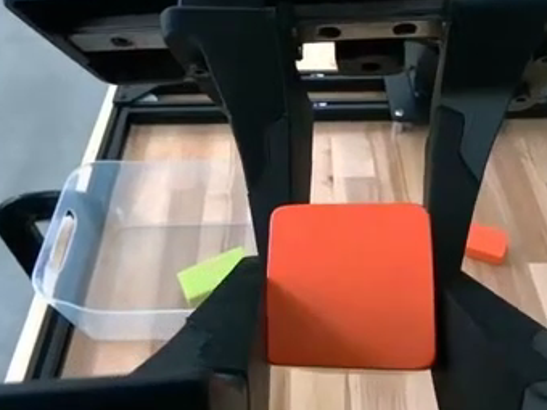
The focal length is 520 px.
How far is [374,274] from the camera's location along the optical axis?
94 millimetres

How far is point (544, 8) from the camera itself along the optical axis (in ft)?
0.402

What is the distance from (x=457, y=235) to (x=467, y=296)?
0.171 feet

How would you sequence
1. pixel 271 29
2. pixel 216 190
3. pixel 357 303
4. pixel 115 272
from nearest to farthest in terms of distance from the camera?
pixel 357 303, pixel 271 29, pixel 115 272, pixel 216 190

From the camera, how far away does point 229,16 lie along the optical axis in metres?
0.139

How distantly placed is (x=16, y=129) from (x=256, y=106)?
2.050 meters

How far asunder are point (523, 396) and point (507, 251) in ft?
1.512

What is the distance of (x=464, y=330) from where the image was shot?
0.078m

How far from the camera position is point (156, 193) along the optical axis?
0.546 m

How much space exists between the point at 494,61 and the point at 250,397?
4.12 inches

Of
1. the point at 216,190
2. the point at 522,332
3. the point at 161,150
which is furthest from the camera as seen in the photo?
the point at 161,150

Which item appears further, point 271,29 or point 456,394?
point 271,29

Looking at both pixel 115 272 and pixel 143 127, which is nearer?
pixel 115 272

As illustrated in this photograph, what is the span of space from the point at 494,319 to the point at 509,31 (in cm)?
8.3

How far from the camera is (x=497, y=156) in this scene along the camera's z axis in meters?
0.560

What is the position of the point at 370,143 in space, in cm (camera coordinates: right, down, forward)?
(11.2, -7.0, 58.7)

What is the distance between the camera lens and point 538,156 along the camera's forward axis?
0.556 metres

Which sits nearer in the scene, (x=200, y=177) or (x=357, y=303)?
(x=357, y=303)

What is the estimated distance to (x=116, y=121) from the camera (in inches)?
24.38

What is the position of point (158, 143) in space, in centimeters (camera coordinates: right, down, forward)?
(-12.9, -7.0, 60.6)

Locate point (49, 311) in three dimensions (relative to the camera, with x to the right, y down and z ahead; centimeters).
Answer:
(-18.8, 9.0, 45.6)

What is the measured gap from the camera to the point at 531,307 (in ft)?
1.440

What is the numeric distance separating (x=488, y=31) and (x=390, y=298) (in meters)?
0.078
